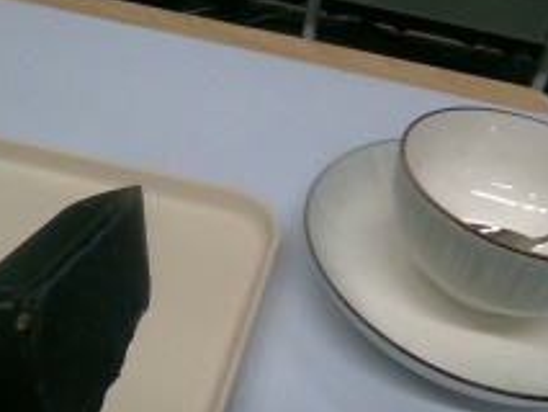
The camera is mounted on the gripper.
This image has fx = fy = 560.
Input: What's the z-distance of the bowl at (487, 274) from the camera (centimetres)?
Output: 21.4 centimetres
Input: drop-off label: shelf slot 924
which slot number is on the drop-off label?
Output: slot 924
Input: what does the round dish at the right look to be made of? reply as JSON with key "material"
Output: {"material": "ceramic"}
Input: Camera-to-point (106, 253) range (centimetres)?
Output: 8.1 centimetres
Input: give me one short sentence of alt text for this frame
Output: A white bowl with a dark rim sits on a matching saucer beside a beige tray on a pale blue surface.
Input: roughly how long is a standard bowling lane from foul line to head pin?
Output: It's 60 feet, or about 18.3 meters, from the foul line to the head pin.
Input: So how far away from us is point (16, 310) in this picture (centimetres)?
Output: 6.4 centimetres
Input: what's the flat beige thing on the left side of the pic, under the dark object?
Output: a tray
